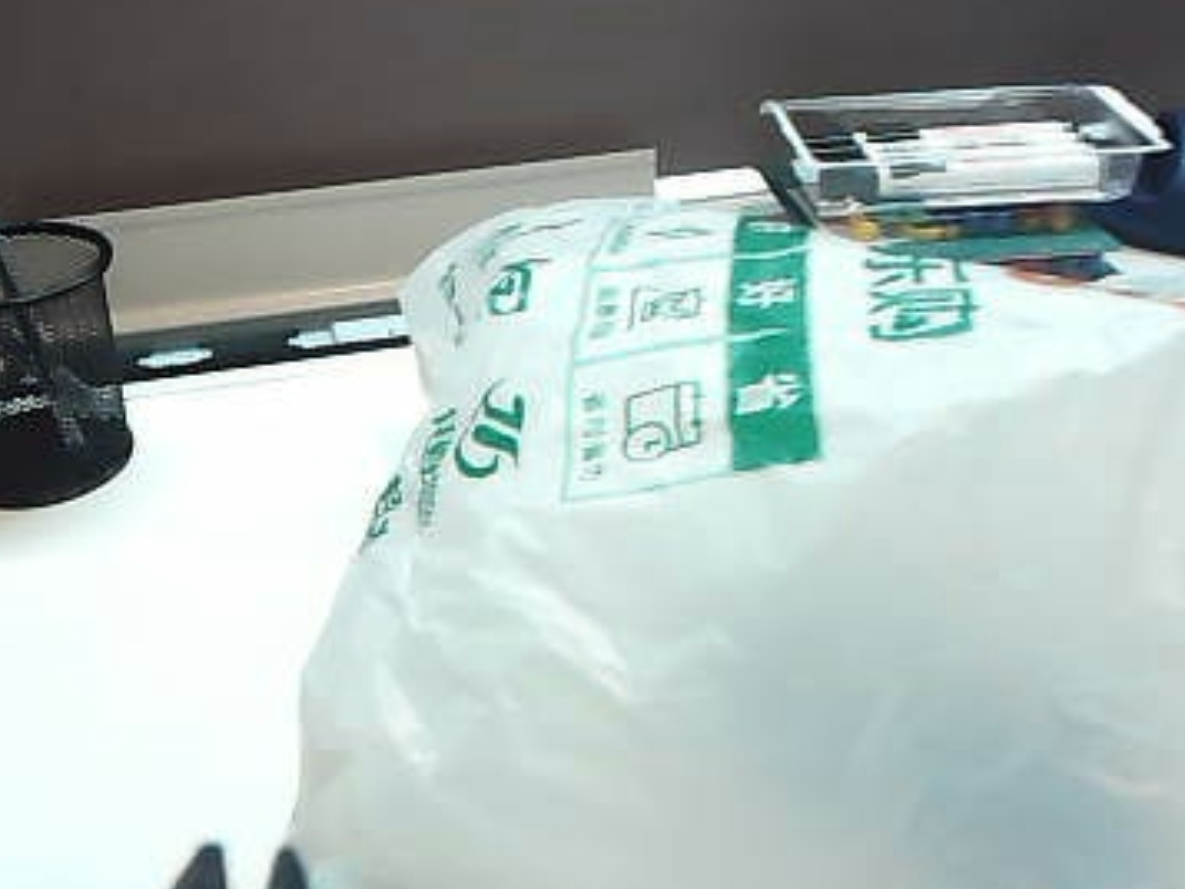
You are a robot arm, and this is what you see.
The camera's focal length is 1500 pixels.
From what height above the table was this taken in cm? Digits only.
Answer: 34.7
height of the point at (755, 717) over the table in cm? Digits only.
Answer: 10.2
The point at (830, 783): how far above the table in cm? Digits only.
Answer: 8.6
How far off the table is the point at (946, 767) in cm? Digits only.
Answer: 9.1
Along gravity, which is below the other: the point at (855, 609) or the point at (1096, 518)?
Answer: point at (855, 609)
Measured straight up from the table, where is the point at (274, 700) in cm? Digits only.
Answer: 0.0
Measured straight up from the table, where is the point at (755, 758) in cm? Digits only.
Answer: 9.2
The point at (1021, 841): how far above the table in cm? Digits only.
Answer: 7.3
